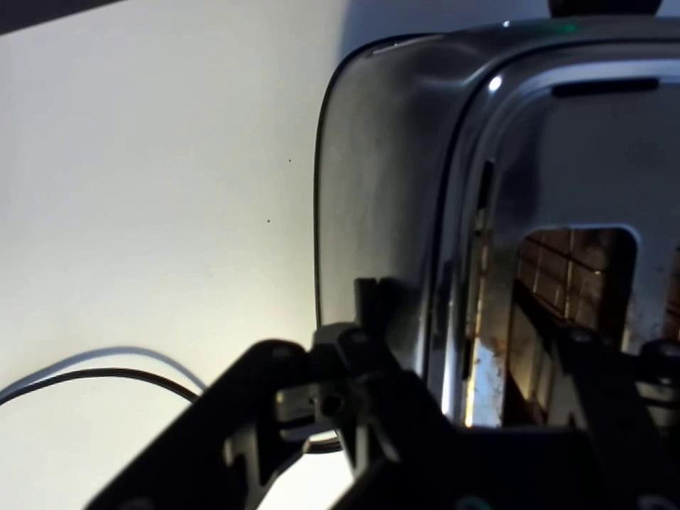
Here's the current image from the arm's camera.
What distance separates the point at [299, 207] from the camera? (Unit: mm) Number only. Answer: 354
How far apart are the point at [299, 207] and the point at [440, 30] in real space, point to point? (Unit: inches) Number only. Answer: 5.9
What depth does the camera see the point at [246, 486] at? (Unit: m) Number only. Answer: 0.098
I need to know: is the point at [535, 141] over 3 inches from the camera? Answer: Yes
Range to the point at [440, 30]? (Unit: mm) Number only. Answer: 347
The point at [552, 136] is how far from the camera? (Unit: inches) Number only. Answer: 5.1
